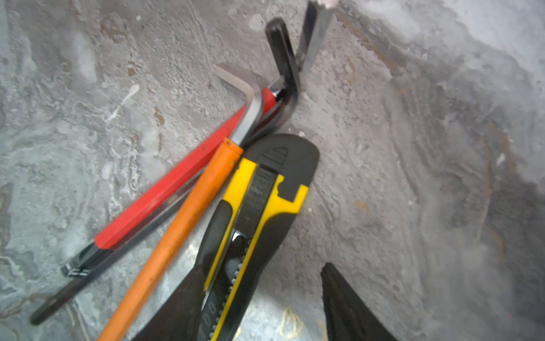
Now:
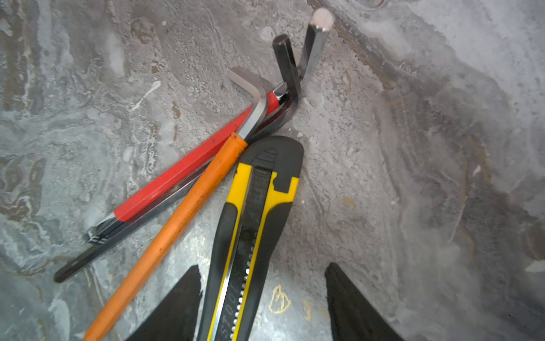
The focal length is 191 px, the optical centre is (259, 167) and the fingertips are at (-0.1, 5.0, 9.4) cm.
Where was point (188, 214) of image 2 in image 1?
[180, 236]
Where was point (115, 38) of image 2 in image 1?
[84, 39]
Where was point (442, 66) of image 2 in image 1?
[454, 46]
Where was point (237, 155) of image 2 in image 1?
[232, 164]
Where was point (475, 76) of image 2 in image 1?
[491, 55]
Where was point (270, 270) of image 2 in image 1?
[278, 289]
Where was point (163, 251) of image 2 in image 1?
[155, 280]
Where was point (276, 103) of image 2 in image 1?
[272, 101]
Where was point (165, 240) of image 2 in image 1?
[155, 268]
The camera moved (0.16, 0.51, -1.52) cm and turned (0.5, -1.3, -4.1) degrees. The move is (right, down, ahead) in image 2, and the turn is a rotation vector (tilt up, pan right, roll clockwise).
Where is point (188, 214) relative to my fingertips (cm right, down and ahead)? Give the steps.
Same point in image 1: (180, 236)
Lens distortion: small
With the camera's turn undone = (180, 236) rotated by (-0.5, 1.3, 4.1) degrees = (180, 232)
Disparity in y = 232 - 214 = 18 px
Pixels from centre = 232 - 167 = 65 px
Depth = (focal length * move down - pixels from centre * move ahead) / disparity = (191 * 0.51 - 65 * (-1.52)) / 18 = (97.41 - (-98.8)) / 18 = 196.21 / 18 = 10.9 cm
Right of the camera ≈ -4.0 cm
Down from the camera ≈ 2.5 cm
From the fingertips = (right, down, depth) - fingertips = (-4.0, 2.5, 10.9) - (-0.1, 5.0, 9.4) = (-3.9, -2.5, 1.5) cm
Between the fingers? no
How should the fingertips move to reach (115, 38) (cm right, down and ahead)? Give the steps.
Same point in image 1: (84, 39)
Lens distortion: small, but non-square pixels can throw off triangulation
Depth ≈ 14.3 cm
Right of the camera ≈ -10.8 cm
Down from the camera ≈ -9.1 cm
From the fingertips = (right, down, depth) - fingertips = (-10.8, -9.1, 14.3) - (-0.1, 5.0, 9.4) = (-10.7, -14.1, 4.9) cm
Between the fingers? no
